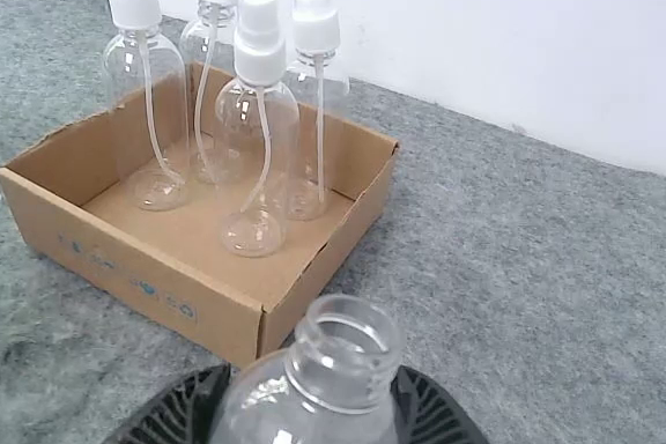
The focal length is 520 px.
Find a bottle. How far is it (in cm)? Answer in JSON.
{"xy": [142, 64], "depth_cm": 26.4}
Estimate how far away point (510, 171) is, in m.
0.40
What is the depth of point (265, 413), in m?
0.11
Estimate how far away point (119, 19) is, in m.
0.25
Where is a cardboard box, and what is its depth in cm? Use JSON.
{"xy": [163, 263], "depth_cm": 22.5}
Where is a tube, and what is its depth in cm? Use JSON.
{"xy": [258, 90], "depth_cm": 23.7}
